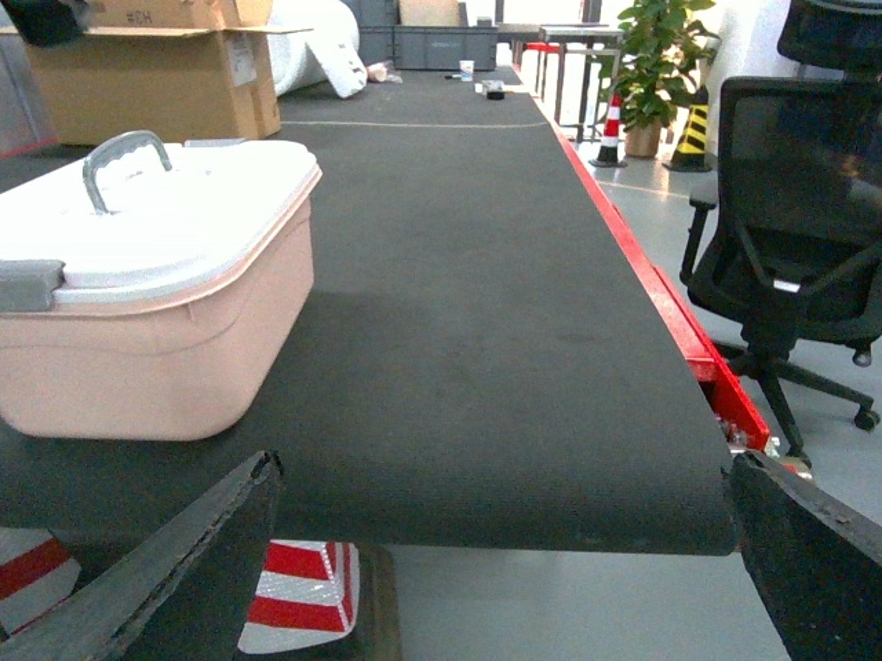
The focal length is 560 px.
Q: What lateral offset do the fingertips have to make up to be aligned with the box at (152, 331)?
A: 20.0 centimetres to the left
Q: How much more must the gripper move forward for its fingers to be level with the box at (152, 331)?
A: 23.1 centimetres
